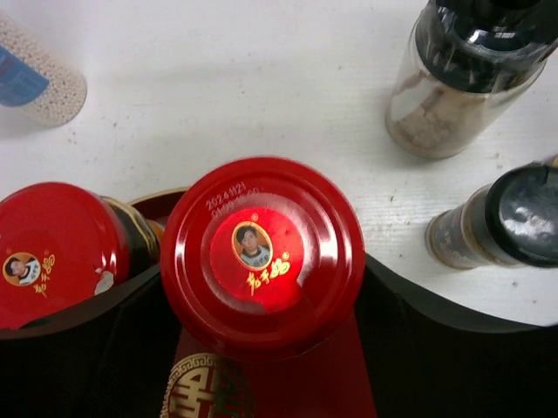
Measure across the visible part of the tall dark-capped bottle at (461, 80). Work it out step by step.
Real span ≈ 7.2 cm
Edge pixels: (397, 80), (535, 80)
Apparent span = 535 - 397 = 138 px
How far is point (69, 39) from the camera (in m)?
0.318
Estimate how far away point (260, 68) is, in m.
0.279
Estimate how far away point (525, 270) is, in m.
0.220
